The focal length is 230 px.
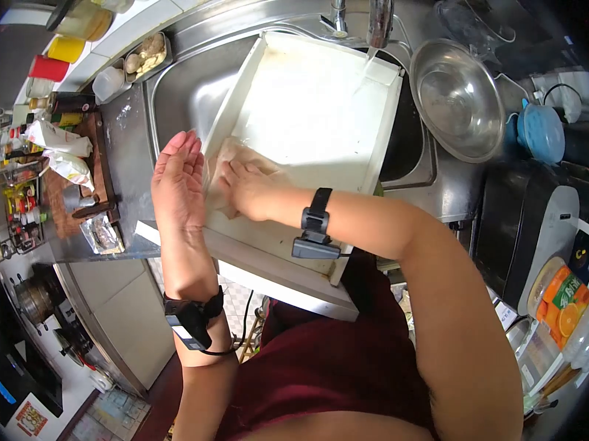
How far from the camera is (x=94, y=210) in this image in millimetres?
482

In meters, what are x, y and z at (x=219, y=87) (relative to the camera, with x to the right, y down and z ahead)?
(-0.222, -0.405, 0.576)

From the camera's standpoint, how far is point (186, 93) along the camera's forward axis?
54.8 centimetres

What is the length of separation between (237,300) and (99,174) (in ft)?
4.100

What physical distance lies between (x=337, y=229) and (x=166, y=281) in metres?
0.226

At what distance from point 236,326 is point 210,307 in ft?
4.792

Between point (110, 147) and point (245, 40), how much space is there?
463mm

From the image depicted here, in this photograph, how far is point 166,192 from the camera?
219mm

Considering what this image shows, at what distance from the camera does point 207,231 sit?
1.422ft

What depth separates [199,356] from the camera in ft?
0.835

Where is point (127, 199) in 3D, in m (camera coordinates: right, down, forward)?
(-0.456, -0.062, 0.500)

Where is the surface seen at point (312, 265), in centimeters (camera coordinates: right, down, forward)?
(3.5, 8.5, 43.0)

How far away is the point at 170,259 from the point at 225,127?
0.956 ft

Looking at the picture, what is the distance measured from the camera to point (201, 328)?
22.7 centimetres

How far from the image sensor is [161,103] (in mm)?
536

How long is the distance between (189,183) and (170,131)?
45.6cm

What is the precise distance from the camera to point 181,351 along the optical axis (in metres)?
0.261

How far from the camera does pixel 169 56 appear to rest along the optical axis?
36.7 centimetres
